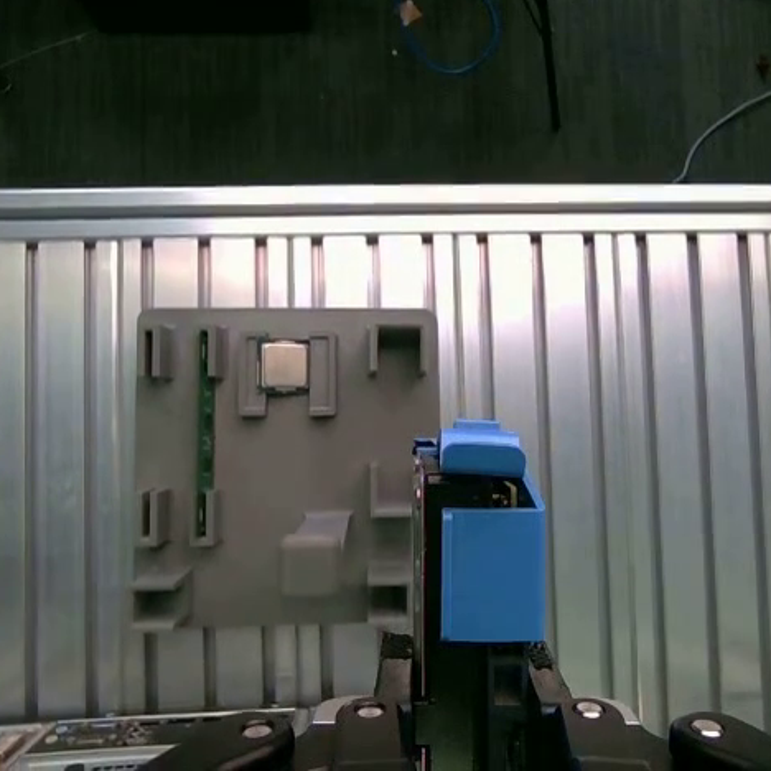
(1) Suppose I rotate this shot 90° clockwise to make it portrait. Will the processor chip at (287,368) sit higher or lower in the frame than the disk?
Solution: higher
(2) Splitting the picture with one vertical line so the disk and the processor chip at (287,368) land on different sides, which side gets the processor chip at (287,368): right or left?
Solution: left
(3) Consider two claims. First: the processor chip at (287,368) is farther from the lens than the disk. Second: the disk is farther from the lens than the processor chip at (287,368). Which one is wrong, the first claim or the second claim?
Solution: the second claim
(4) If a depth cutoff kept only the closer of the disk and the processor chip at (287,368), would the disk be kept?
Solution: yes
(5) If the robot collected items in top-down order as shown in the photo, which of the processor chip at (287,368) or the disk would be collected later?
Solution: the disk
